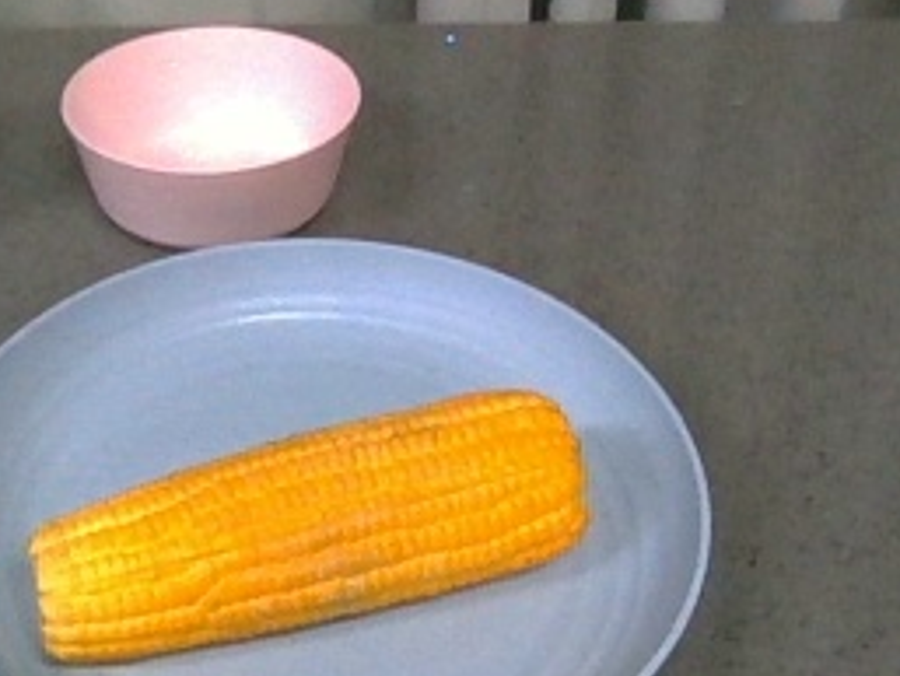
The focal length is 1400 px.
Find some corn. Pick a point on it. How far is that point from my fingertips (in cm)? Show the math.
Where the fingertips would meet: at (376, 561), depth ≈ 10.0 cm
Corn: at (418, 502), depth ≈ 37.0 cm
Forward = object depth − fingertip depth = 37.0 − 10.0 = 27.0 cm
Right of the fingertips ≈ 3.2 cm
Down from the fingertips ≈ 4.5 cm
Total distance = √(forward² + right² + down²) = √(27.0² + 3.2² + 4.5²) = 27.6 cm
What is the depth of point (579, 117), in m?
0.64
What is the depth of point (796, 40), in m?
0.70
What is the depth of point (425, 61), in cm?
68.8
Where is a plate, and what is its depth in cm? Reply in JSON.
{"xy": [190, 355], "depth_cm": 47.7}
